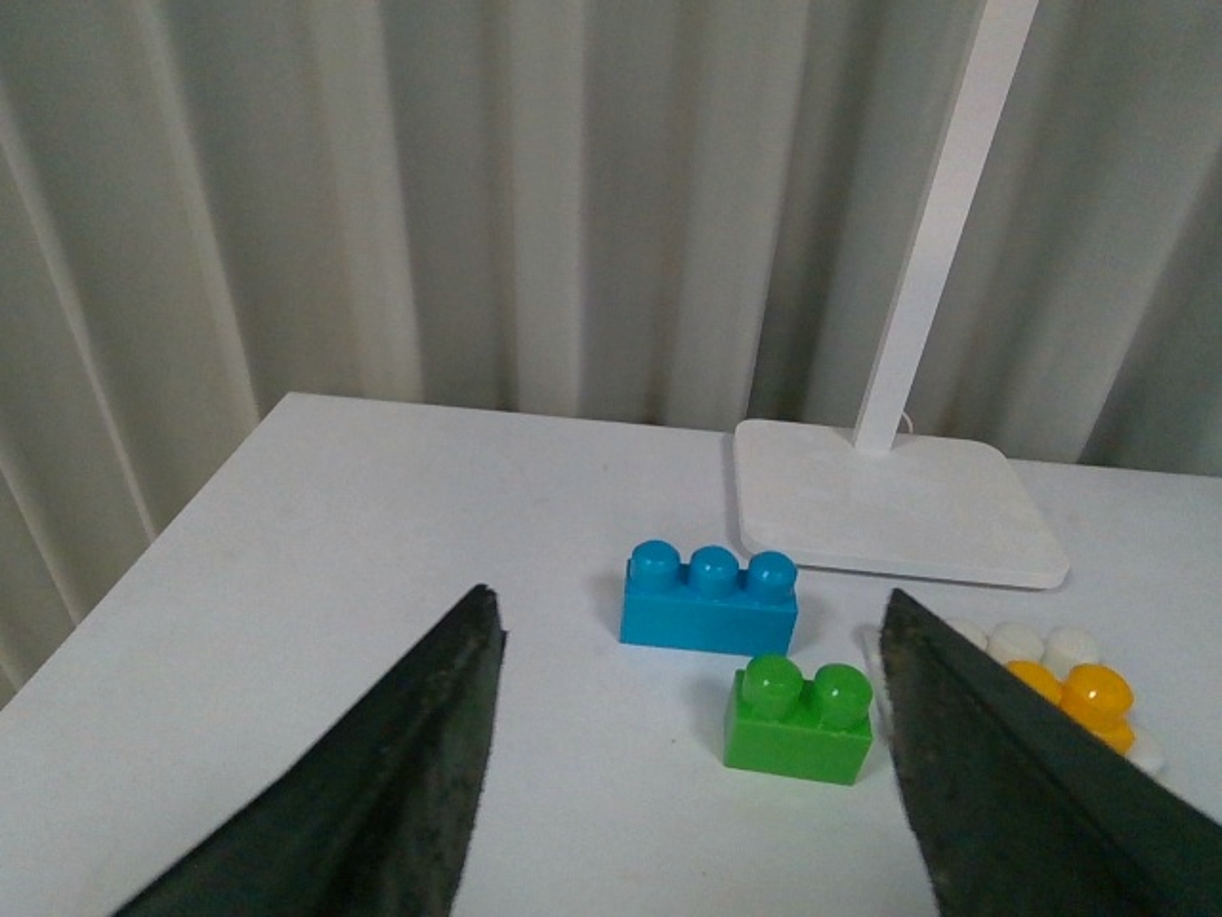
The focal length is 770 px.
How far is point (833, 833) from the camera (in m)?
0.347
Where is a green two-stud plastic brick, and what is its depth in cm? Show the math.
Position in the image: (791, 726)
Edge pixels: (729, 708), (869, 728)
Size in the image = √((869 - 729)² + (728 - 708)²) = 141 px
Actual size ≈ 6.5 cm
Distance from the camera = focal length × actual size / size in the image = 770 × 6.5 / 141 = 35.5 cm
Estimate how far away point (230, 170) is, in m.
0.632
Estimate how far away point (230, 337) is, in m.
0.702
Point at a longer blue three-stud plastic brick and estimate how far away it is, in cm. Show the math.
Position in the image: (711, 606)
Edge pixels: (624, 590), (797, 607)
Size in the image = √((797 - 624)² + (607 - 590)²) = 174 px
Actual size ≈ 9.5 cm
Distance from the camera = focal length × actual size / size in the image = 770 × 9.5 / 174 = 42.0 cm
